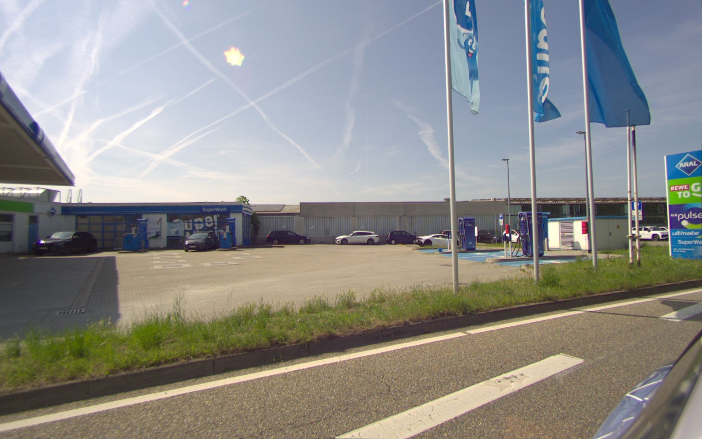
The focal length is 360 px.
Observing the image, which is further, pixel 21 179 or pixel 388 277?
pixel 21 179

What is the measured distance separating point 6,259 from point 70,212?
10261mm

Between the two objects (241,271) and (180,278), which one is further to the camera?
(241,271)

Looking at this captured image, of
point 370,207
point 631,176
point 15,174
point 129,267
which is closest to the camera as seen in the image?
point 631,176

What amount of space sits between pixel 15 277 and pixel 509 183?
27.1 m

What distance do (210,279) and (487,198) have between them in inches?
1784

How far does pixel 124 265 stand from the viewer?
56.9ft

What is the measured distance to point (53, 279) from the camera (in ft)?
42.5

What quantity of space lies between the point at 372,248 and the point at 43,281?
22.7 metres

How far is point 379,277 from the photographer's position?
40.7 ft

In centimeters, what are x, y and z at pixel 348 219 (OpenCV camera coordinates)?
(20, 46, 4154)

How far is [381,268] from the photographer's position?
15.7 m

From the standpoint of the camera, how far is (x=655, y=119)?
9.36 metres

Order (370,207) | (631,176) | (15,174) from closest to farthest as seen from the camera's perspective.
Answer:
(631,176), (15,174), (370,207)

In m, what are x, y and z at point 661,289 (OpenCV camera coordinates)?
(6.73, 1.51, 7.75)

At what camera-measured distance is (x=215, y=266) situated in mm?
16418

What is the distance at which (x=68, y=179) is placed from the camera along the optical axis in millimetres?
23124

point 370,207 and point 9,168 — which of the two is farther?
point 370,207

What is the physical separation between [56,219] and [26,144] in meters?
18.6

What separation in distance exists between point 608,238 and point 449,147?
19.2m

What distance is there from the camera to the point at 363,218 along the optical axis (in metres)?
41.7

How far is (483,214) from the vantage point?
4329cm

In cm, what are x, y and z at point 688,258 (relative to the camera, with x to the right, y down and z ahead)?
(1137, 137, 1207)
